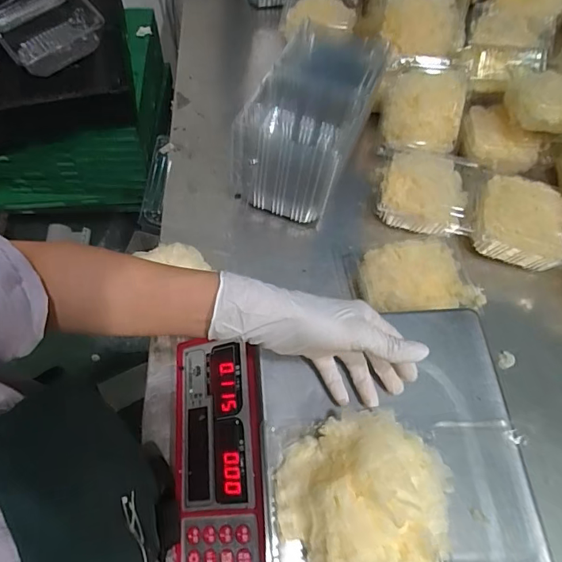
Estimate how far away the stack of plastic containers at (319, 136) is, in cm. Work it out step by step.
Edges: (343, 33), (258, 209)
Real size: about 26.3 cm
Apparent size = sqrt((343 - 258)^2 + (209 - 33)^2) = 195 px
Focal length: about 450 px
Distance = focal length * real size / apparent size = 450 * 26.3 / 195 = 60.7 cm
